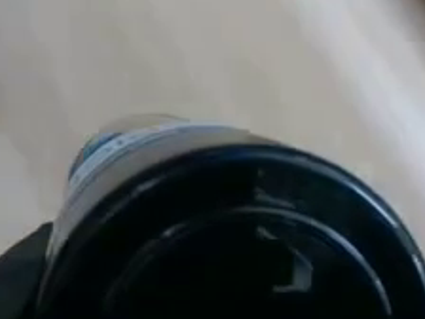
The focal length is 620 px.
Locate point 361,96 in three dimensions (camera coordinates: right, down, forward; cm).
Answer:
(9.3, -4.1, 40.2)

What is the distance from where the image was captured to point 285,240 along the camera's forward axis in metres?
0.07

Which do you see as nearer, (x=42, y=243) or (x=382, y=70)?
(x=42, y=243)

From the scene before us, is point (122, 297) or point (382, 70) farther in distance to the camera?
point (382, 70)

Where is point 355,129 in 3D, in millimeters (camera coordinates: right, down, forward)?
(88, -19, 399)

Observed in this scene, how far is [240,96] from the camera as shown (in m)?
0.38

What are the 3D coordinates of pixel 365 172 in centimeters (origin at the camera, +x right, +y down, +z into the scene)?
(9.4, 0.7, 39.8)

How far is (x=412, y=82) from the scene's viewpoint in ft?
1.35

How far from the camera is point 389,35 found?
1.348 feet

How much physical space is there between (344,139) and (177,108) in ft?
0.35

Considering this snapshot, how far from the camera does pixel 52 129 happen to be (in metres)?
0.35

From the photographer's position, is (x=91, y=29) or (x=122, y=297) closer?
(x=122, y=297)

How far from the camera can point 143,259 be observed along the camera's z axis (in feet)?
0.22

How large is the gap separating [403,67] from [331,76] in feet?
0.17

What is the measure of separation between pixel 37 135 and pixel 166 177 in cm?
29.5

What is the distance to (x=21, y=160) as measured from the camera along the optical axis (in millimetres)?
345

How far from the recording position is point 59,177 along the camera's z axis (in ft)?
1.15

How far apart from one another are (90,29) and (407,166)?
21.7cm

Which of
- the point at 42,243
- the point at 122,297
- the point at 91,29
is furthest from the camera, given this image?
the point at 91,29

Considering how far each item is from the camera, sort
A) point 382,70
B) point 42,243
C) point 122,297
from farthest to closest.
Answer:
point 382,70 → point 42,243 → point 122,297

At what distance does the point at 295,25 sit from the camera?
0.40 metres

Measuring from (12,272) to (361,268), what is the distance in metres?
0.04

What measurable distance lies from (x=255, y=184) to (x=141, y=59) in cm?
30.7
